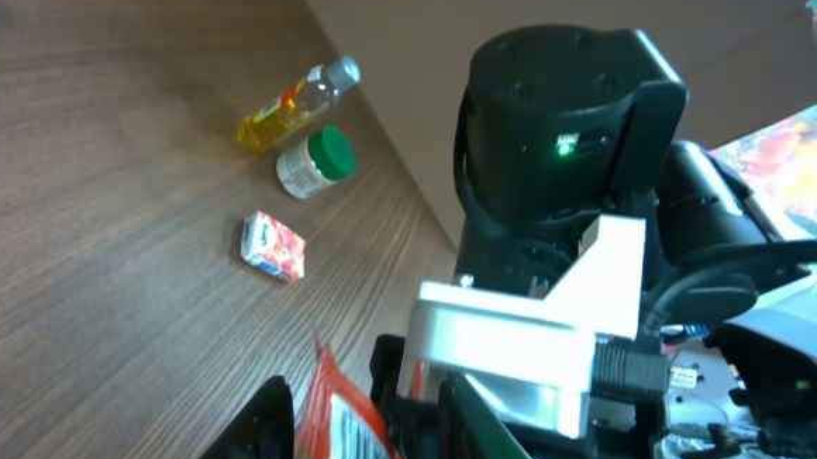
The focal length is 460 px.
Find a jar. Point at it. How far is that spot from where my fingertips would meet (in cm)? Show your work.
Where the fingertips would meet: at (362, 399), depth ≈ 9.5 cm
Jar: at (317, 161), depth ≈ 55.0 cm
Forward = object depth − fingertip depth = 55.0 − 9.5 = 45.5 cm
Right of the fingertips ≈ -5.9 cm
Down from the fingertips ≈ -12.6 cm
Straight-line distance = √(forward² + right² + down²) = √(45.5² + (-5.9)² + (-12.6)²) = 47.6 cm
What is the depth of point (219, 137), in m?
0.521
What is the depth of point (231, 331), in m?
0.430
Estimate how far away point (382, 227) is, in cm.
76.1
